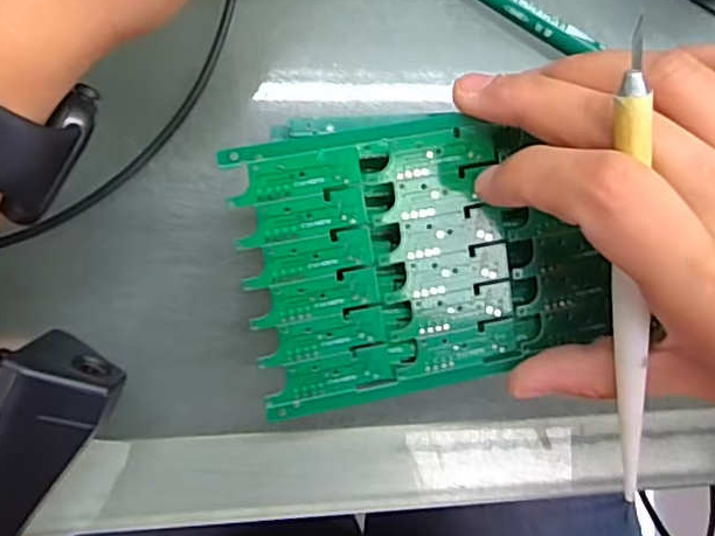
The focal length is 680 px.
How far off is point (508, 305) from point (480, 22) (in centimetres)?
11.0

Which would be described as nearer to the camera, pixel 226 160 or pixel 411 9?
pixel 226 160

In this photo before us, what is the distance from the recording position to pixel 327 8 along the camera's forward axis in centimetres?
24.8

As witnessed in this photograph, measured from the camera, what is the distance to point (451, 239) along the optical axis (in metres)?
0.219

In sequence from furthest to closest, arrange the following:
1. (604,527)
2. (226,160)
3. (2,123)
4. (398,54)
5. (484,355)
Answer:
1. (604,527)
2. (398,54)
3. (484,355)
4. (226,160)
5. (2,123)

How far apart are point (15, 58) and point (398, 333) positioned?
0.133 m

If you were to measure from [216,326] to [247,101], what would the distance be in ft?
0.267

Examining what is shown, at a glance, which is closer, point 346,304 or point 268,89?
point 346,304

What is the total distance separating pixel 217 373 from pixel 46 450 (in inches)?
2.49

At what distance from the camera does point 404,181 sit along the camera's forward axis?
213mm

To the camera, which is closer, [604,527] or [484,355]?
[484,355]

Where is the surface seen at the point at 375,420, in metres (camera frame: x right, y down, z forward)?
(0.007, 0.055, 0.248)

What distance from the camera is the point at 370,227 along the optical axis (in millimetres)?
215

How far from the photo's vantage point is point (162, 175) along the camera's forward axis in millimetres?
239

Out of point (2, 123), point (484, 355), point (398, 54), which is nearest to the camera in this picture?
point (2, 123)

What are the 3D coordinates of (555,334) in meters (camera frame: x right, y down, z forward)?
(0.067, 0.022, 0.231)

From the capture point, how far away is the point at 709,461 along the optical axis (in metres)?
0.271

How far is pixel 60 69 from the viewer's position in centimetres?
17.0

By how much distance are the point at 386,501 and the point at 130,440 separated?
0.304 feet

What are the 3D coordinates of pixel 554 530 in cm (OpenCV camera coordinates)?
(12.3, 16.4, 43.1)

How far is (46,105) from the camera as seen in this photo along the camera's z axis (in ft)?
0.579

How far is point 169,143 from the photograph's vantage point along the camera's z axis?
238 millimetres

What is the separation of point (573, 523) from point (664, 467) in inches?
7.21
